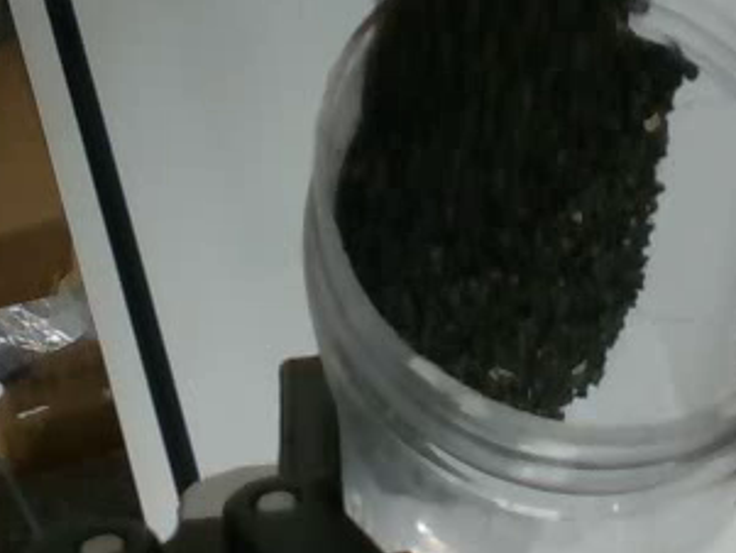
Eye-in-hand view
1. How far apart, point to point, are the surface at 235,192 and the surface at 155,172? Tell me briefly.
Measured point to point, the surface at 235,192 and the surface at 155,172 are 6.7 centimetres apart.
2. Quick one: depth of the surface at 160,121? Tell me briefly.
The distance between the lens and the surface at 160,121 is 117.2 centimetres.
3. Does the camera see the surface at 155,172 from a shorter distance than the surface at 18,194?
yes
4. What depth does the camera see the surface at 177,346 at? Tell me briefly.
The depth of the surface at 177,346 is 118.6 centimetres.
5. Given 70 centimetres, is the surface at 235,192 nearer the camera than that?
no
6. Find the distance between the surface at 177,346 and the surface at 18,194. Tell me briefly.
The estimated distance from the surface at 18,194 to the surface at 177,346 is 27.8 centimetres.
